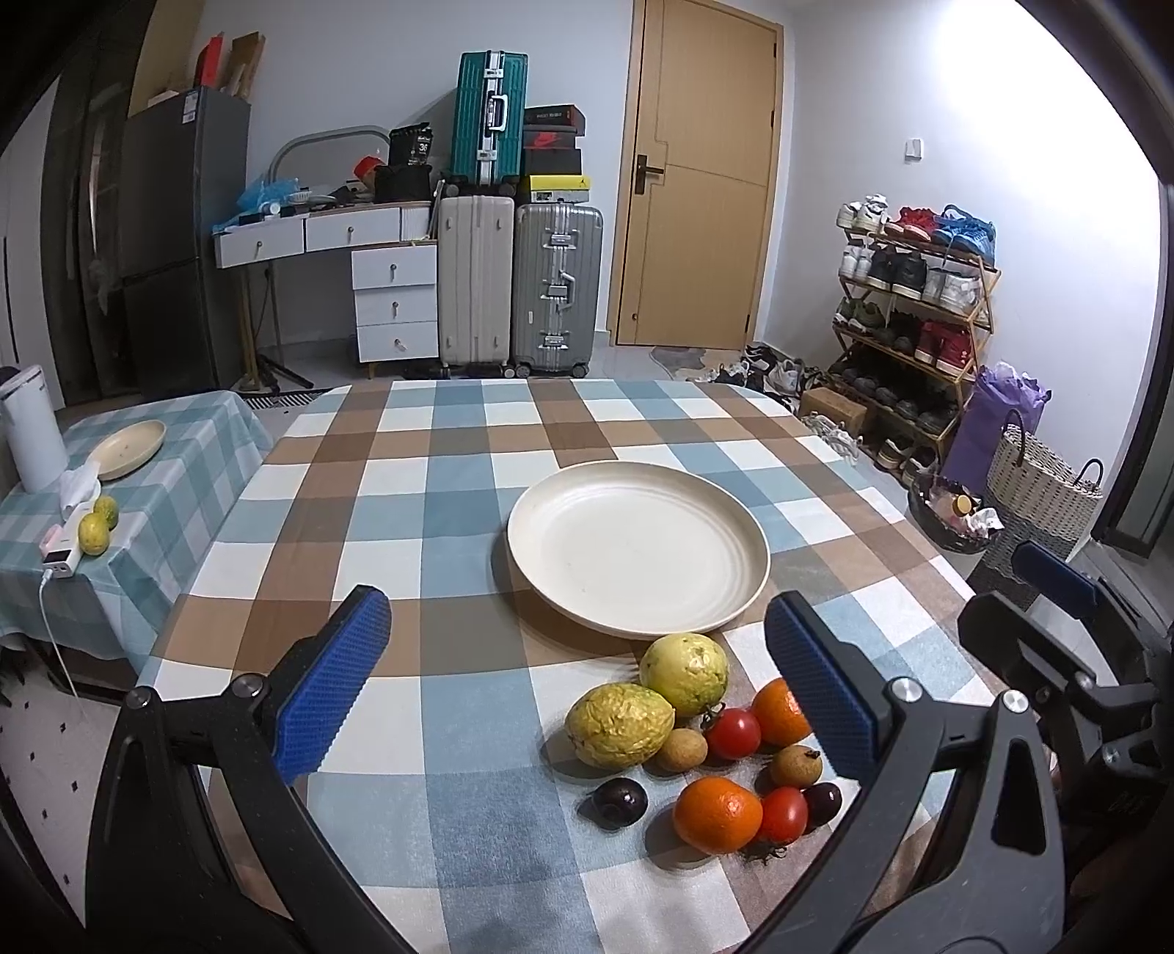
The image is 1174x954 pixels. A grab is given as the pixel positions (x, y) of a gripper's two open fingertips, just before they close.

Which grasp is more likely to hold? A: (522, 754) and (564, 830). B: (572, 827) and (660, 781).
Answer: B

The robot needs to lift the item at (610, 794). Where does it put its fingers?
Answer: [[576, 784], [661, 825]]

